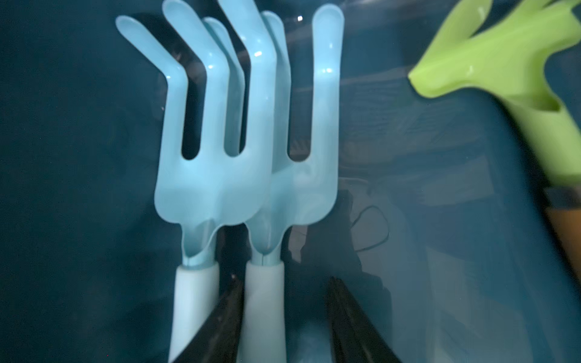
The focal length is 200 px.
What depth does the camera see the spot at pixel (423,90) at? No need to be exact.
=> I'd say 4 in.
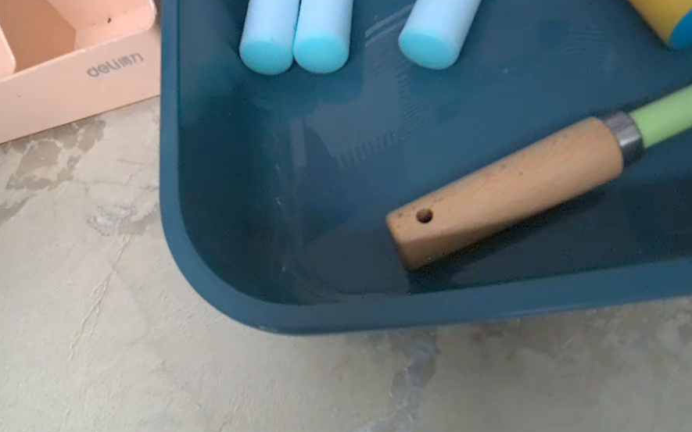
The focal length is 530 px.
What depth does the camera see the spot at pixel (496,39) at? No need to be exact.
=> I'd say 10 in.
